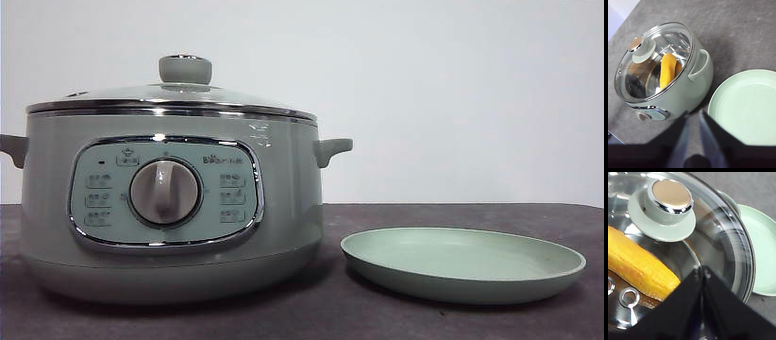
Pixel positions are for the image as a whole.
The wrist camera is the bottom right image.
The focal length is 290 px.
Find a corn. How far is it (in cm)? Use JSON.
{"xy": [633, 263], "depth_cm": 33.3}
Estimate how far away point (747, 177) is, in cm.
72.9
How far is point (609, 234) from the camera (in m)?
0.349
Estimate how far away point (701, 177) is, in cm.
65.1
